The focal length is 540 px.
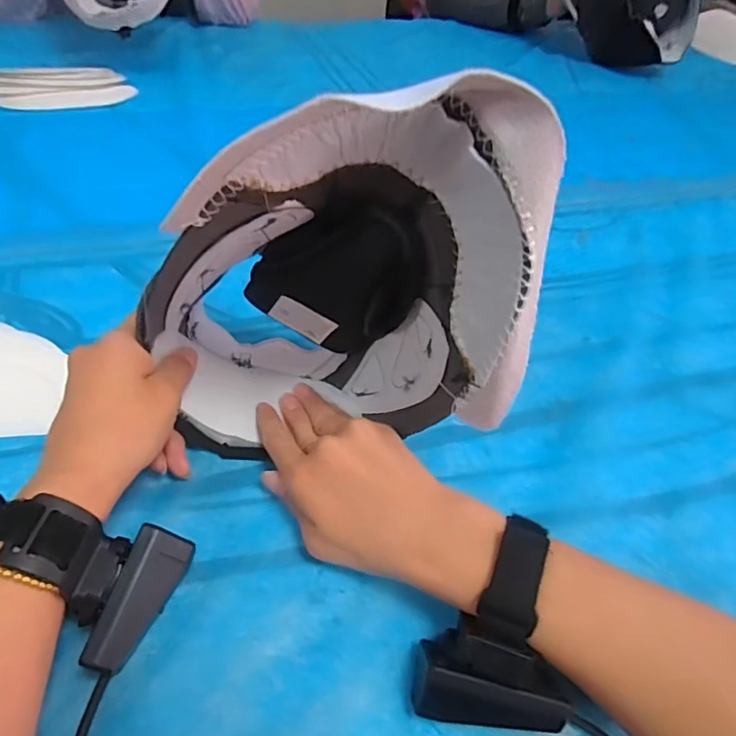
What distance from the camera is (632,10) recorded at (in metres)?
1.020

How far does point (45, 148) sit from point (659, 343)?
66.9cm

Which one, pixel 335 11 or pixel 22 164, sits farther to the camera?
pixel 335 11

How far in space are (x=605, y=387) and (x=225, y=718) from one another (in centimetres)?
36.4

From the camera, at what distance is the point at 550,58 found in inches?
43.62

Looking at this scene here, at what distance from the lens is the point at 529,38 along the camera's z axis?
1168mm

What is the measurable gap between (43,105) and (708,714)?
2.881 feet

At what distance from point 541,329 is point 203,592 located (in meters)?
0.356

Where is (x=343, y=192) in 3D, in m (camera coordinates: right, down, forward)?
(-0.013, -0.083, 0.262)

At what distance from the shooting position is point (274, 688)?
0.273 m

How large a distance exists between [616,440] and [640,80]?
95.0cm

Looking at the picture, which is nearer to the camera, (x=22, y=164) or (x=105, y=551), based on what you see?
(x=105, y=551)

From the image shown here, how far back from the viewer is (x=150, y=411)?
0.294 metres

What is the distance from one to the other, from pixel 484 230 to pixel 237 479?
0.734ft

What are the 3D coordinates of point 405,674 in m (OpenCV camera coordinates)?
(0.019, 0.162, 0.282)

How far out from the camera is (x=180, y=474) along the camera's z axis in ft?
1.089

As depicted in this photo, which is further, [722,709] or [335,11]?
[335,11]

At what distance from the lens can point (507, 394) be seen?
0.924ft

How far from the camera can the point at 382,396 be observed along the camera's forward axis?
1.235 feet

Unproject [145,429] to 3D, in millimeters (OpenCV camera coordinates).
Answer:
(-123, 34, 289)

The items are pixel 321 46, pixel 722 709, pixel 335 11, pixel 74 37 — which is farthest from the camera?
pixel 335 11

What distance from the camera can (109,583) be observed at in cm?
25.5

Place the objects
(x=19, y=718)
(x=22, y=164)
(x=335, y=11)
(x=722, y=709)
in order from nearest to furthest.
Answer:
(x=19, y=718), (x=722, y=709), (x=22, y=164), (x=335, y=11)
